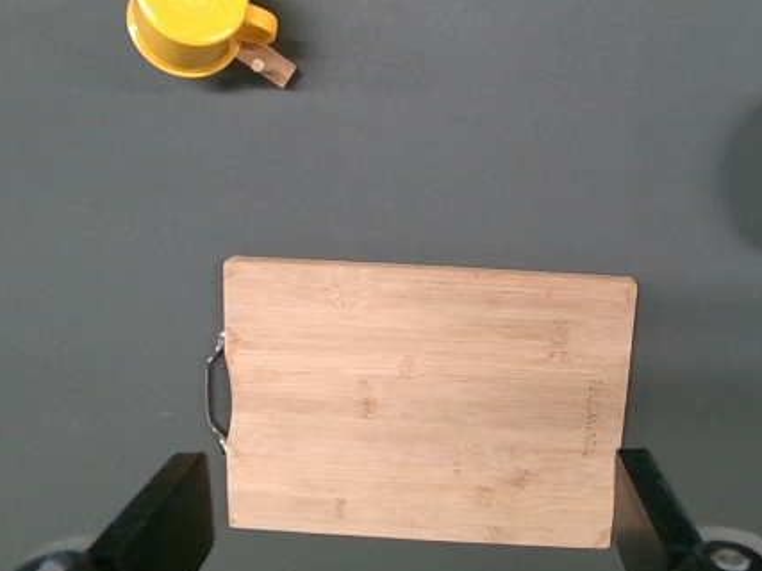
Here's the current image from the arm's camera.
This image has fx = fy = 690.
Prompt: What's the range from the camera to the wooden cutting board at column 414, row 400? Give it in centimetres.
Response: 56.8 centimetres

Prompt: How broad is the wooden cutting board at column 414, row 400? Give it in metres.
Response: 0.322 metres

